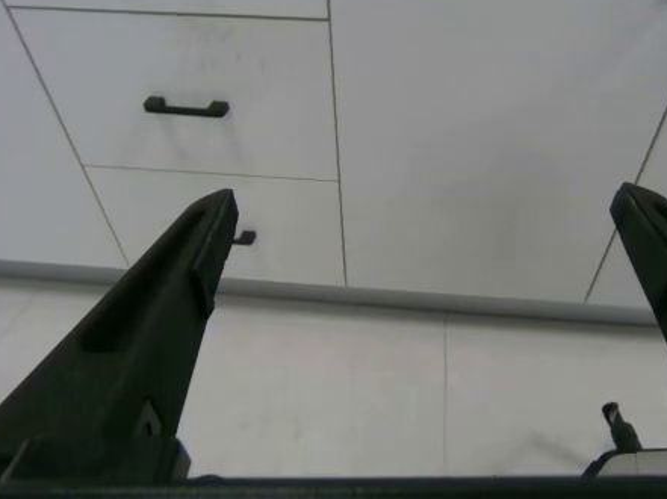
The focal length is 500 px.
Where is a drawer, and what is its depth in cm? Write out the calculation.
Position in the image: (117, 59)
Endpoints: (47, 88), (331, 101)
Apparent size = sqrt((331 - 47)**2 + (101 - 88)**2) = 284 px
Physical size ~ 36.9 cm
Distance = focal length * physical size / apparent size = 500 * 36.9 / 284 = 65.0 cm
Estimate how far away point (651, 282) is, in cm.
11.4
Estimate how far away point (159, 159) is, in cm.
68.4
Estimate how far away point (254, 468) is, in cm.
71.6
